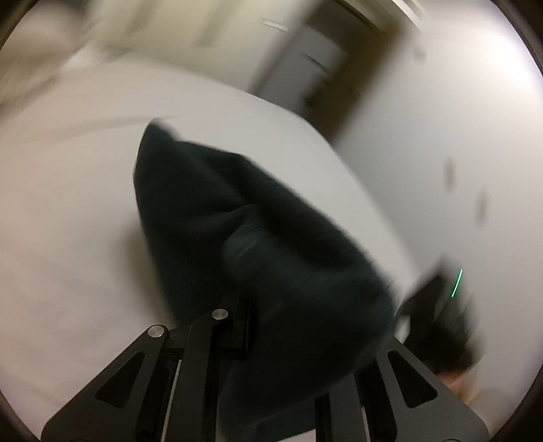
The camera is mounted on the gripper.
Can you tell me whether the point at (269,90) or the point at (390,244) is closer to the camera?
point at (390,244)
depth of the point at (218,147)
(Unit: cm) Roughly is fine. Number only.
41
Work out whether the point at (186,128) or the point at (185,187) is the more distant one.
point at (186,128)
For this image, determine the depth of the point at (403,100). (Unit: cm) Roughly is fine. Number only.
128
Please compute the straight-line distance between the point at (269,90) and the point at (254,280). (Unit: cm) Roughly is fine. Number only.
367
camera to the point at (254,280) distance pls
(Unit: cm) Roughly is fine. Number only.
9
